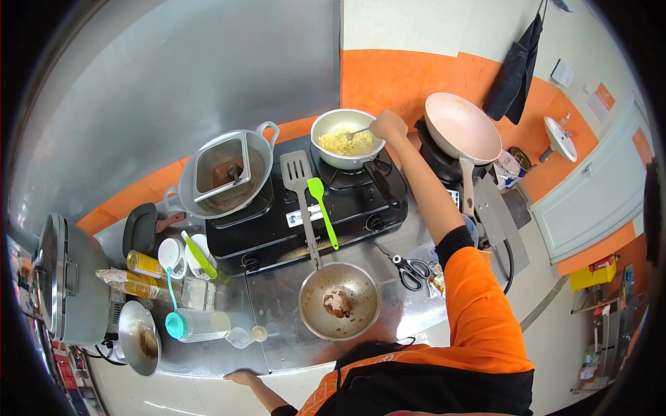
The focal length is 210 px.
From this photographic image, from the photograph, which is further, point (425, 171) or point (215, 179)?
point (215, 179)

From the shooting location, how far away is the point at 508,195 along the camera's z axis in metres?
1.648

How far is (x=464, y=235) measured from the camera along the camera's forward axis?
30.8 centimetres

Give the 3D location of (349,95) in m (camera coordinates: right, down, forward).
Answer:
(0.054, -0.397, 0.655)

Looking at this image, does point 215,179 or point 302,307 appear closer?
point 302,307

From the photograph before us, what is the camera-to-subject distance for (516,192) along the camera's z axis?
163.0 cm

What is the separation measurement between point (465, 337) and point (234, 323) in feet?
1.880

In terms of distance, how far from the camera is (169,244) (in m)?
0.567

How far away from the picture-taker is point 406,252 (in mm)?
613

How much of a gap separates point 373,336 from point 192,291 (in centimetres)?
53.0

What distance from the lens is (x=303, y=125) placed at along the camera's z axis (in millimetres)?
817

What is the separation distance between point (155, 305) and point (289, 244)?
1.820 ft

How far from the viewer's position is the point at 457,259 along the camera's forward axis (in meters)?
0.267

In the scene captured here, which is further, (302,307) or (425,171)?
(302,307)

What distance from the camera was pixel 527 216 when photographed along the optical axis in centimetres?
150.5

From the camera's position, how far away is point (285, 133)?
2.721 feet

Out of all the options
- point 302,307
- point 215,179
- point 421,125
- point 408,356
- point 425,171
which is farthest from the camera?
point 421,125

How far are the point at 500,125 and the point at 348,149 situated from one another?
4.790ft

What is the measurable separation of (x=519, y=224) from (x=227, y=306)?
7.606ft

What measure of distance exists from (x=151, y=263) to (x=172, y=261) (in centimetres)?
8.3

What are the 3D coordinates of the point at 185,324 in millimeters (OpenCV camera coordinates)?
(-307, 235, 319)

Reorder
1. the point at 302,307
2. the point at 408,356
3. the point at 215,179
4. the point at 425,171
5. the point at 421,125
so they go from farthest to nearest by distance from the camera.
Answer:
the point at 421,125 > the point at 215,179 > the point at 302,307 > the point at 425,171 > the point at 408,356

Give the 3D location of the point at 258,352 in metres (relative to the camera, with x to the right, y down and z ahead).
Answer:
(-0.208, 0.390, 0.472)
